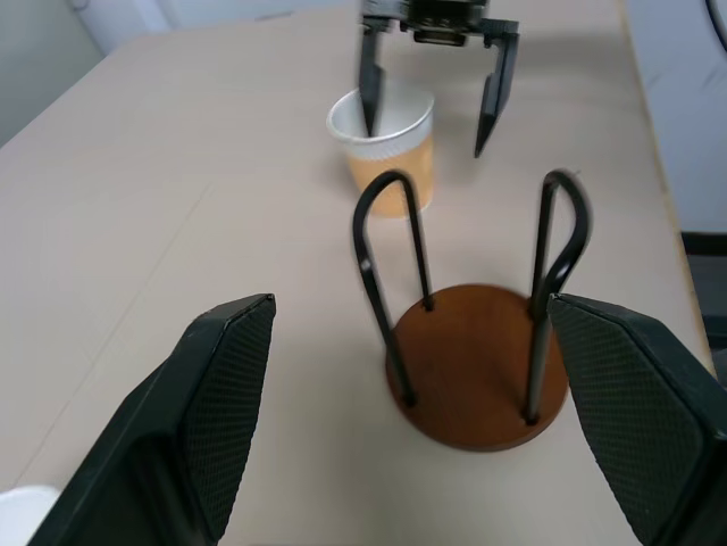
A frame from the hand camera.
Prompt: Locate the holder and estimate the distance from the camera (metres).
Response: <476, 363>, 0.250 metres

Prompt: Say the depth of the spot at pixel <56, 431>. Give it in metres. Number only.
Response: 0.301

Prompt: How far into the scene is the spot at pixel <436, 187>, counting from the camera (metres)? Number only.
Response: 0.355

